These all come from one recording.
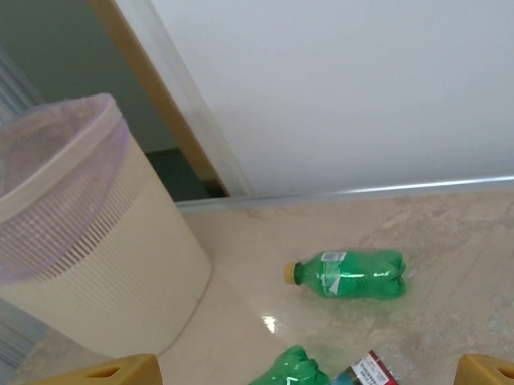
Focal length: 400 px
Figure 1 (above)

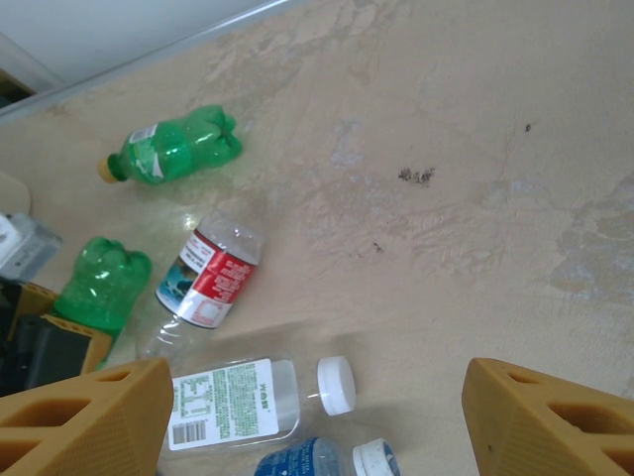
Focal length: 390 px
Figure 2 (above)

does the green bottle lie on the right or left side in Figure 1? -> Right
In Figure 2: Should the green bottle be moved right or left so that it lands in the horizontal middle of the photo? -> Right
